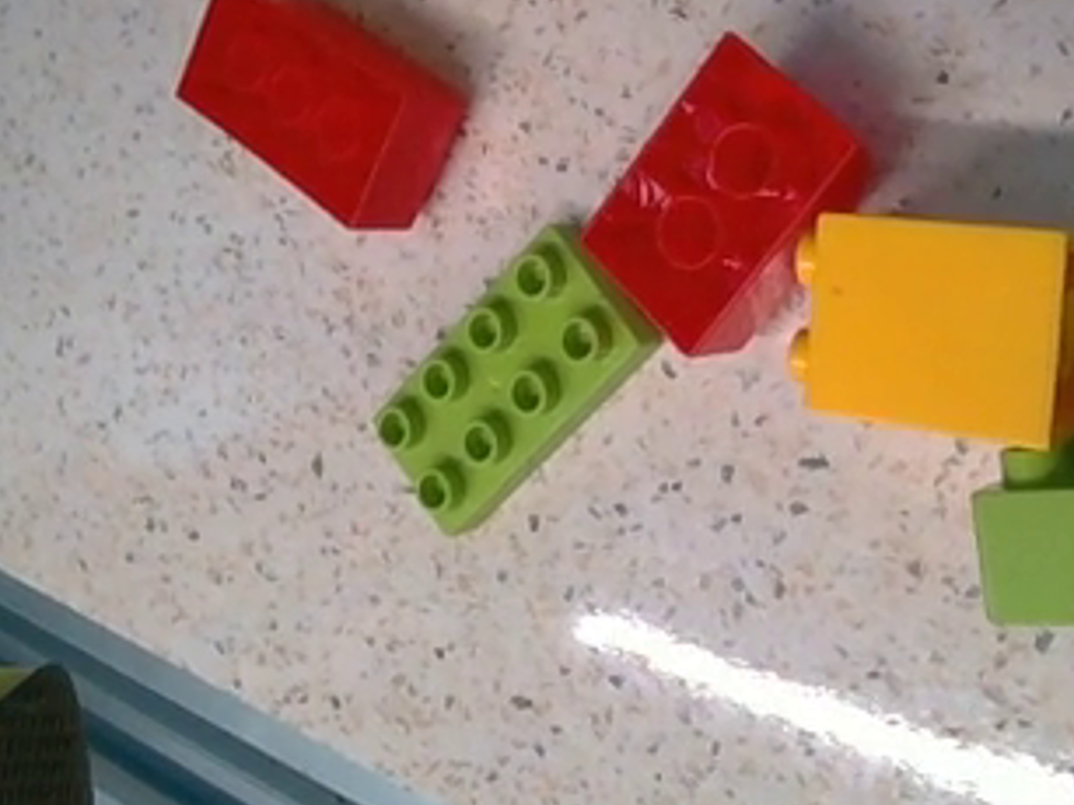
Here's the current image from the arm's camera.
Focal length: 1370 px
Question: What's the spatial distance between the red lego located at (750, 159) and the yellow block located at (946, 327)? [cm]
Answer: 5 cm

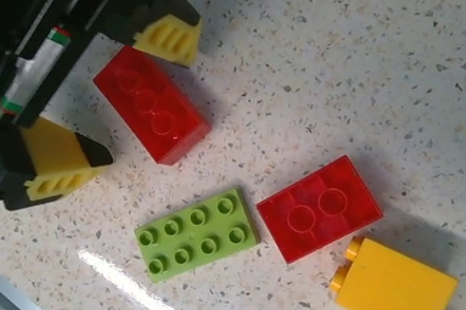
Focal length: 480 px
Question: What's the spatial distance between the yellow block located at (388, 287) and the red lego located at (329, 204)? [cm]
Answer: 4 cm

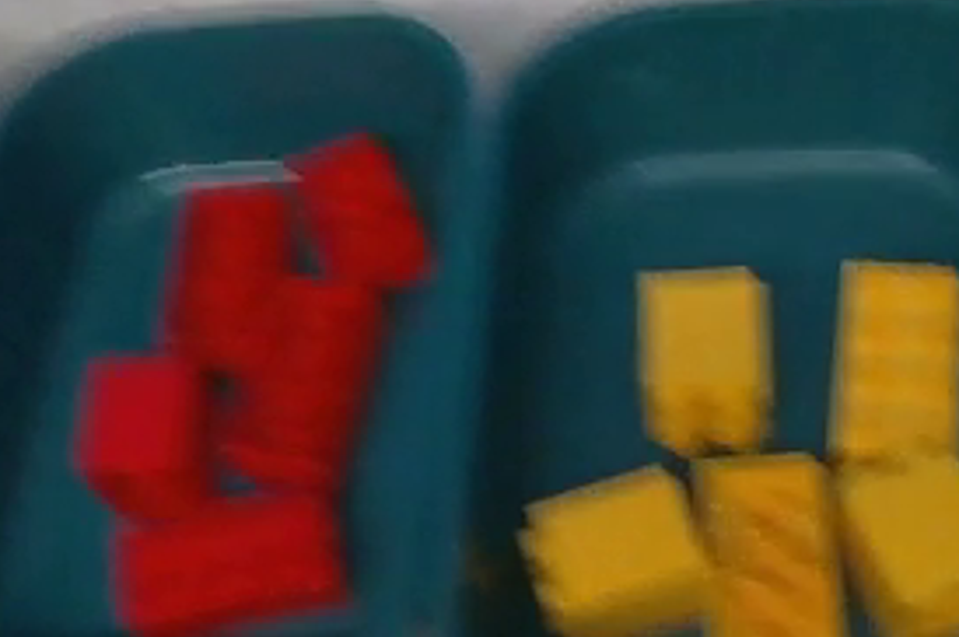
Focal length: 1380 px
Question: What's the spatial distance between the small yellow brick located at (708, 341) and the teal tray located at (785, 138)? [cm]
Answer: 10 cm

